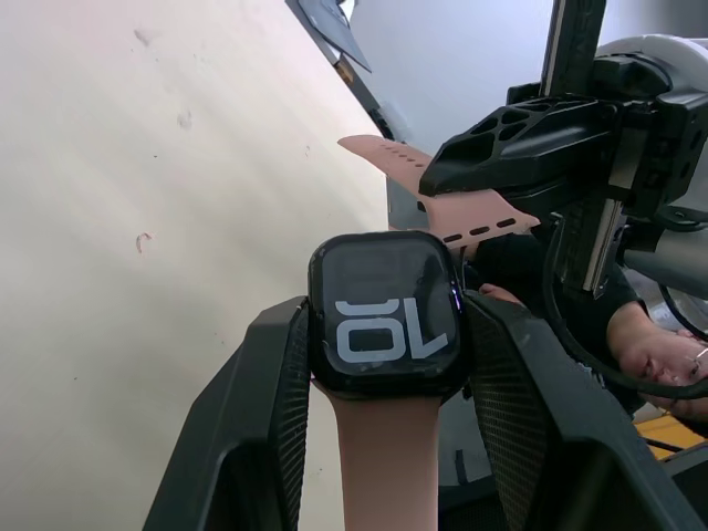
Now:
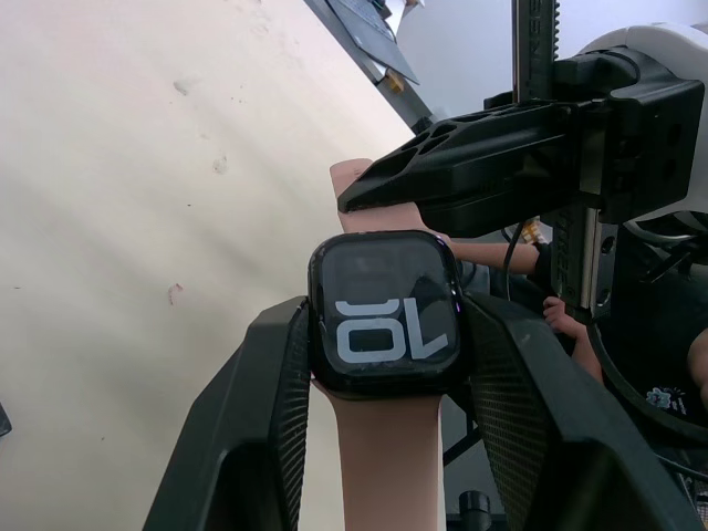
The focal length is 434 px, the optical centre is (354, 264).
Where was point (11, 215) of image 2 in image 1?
out of view
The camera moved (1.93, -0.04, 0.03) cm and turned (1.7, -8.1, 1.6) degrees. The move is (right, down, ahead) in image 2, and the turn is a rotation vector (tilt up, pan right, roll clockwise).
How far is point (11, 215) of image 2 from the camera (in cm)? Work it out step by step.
In image 1: out of view, so can't triangulate
Depth by eye ≈ 14.9 cm
